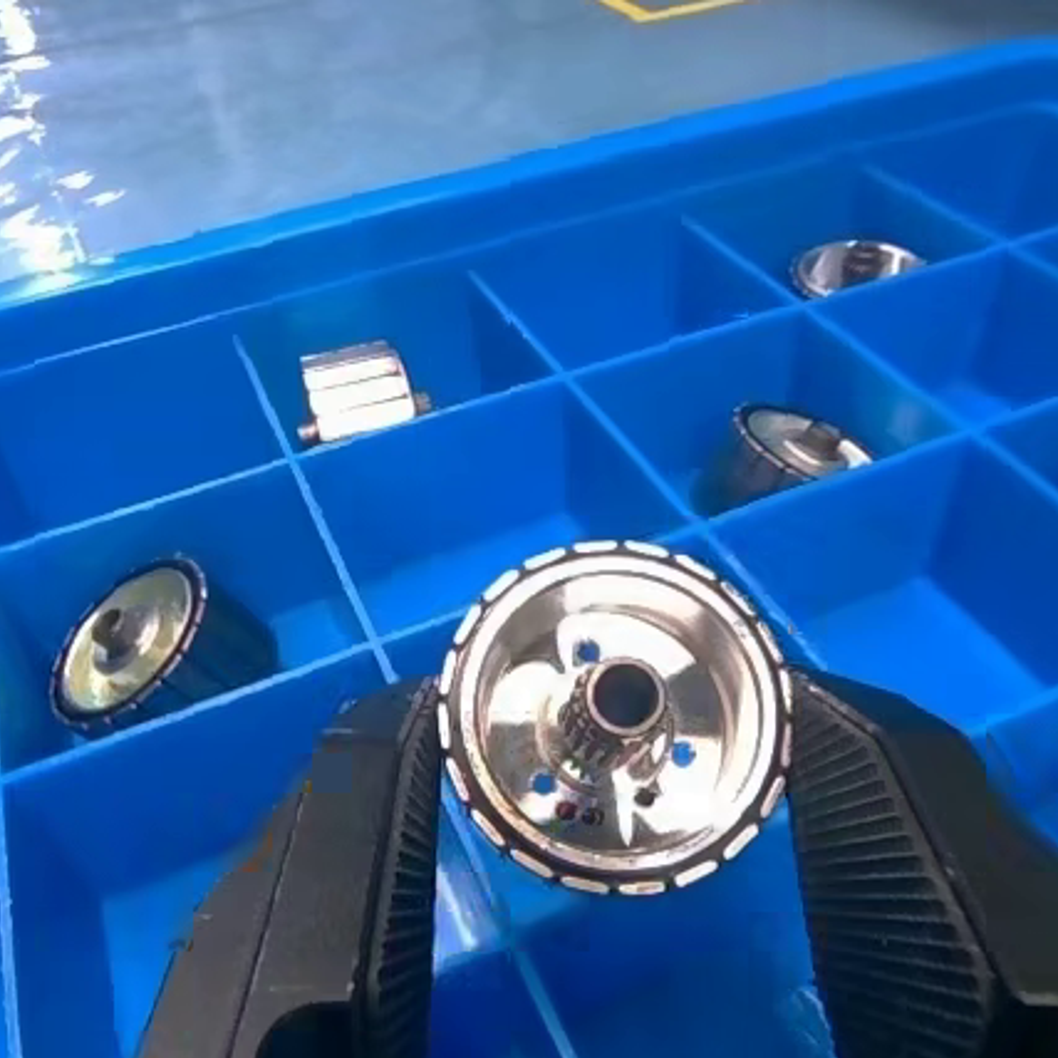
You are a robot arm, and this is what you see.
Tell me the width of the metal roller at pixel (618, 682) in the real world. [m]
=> Probably around 0.034 m.
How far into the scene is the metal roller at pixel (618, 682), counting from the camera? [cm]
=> I'd say 9.1 cm.
